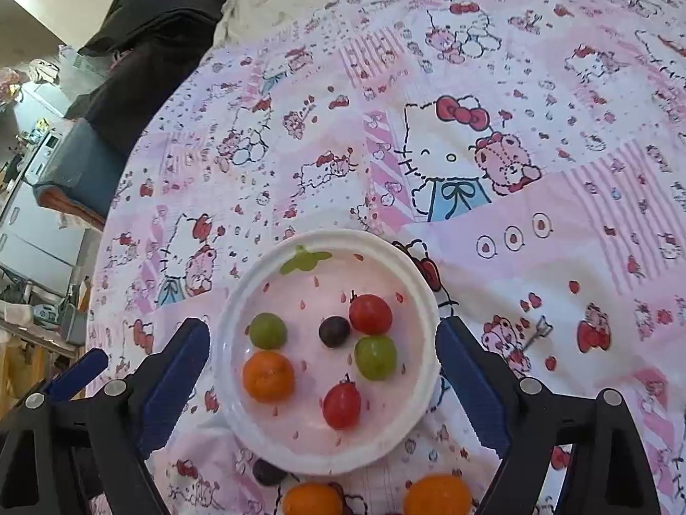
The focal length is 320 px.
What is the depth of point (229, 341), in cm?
27.7
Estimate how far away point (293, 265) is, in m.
0.289
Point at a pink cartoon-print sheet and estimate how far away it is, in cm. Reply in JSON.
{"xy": [530, 112], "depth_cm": 22.1}
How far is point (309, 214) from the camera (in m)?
0.301
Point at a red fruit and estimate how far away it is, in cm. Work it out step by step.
Pixel: (371, 316)
Edge pixels: (348, 314), (392, 314)
Span in the image = 392 - 348 = 44 px
True span ≈ 3.1 cm
Depth = focal length · true span / span in the image = 320 · 3.1 / 44 = 22.5 cm
